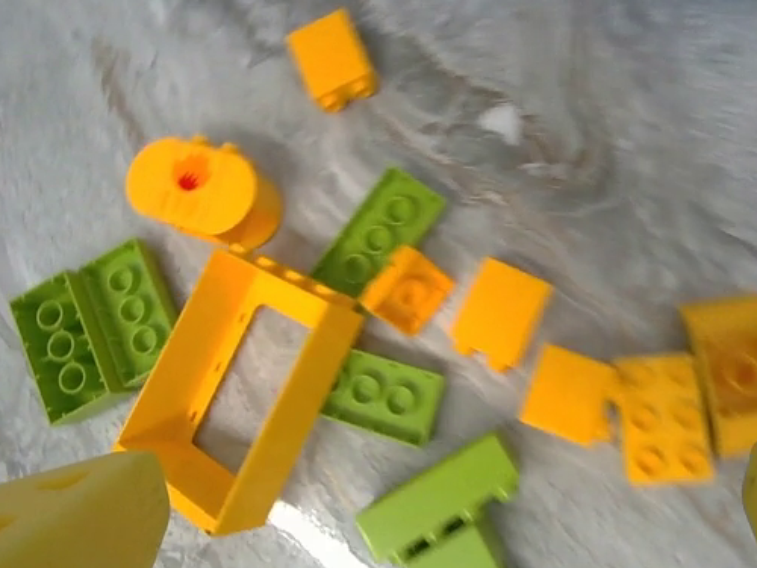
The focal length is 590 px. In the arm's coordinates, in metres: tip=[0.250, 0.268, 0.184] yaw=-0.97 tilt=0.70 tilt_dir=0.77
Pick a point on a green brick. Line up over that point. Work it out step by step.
Green brick: at (447, 506)
Where the gripper would land: (511, 426)
Offset right in the image ≈ -0.024 m
Offset up in the image ≈ -0.027 m
Image right, in the arm's axes = (cos(yaw), sin(yaw)) = (cos(-0.97), sin(-0.97)) = (0.565, -0.825)
Image up, in the arm's axes = (-sin(yaw), cos(yaw)) = (0.825, 0.565)
Move = offset right * image right + offset up * image up = -0.024 * (0.565, -0.825) + (-0.027) * (0.825, 0.565) = (-0.036, 0.005) m
Target = tip + move = (0.250, 0.268) + (-0.036, 0.005) = (0.214, 0.273) m
Distance to move = sqrt((-0.036)^2 + 0.005^2) = 0.036 m
Already lined up (within 0.02 m)? 0.036 >= 0.02, so no
